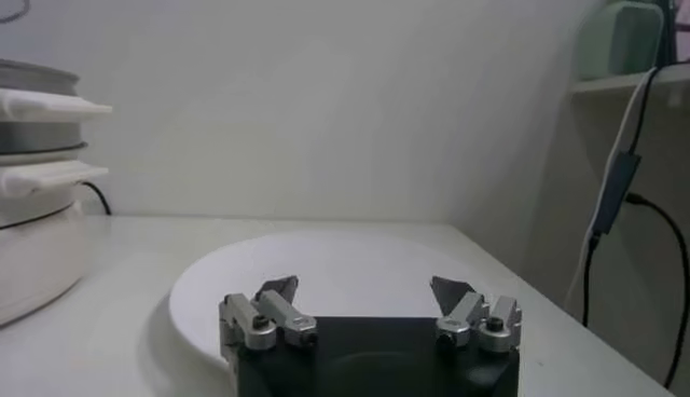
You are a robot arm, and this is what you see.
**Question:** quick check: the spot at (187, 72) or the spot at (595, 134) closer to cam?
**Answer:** The spot at (187, 72)

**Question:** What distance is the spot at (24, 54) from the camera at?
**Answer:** 57.6 centimetres

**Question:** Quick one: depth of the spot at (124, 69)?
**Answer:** 58.2 centimetres

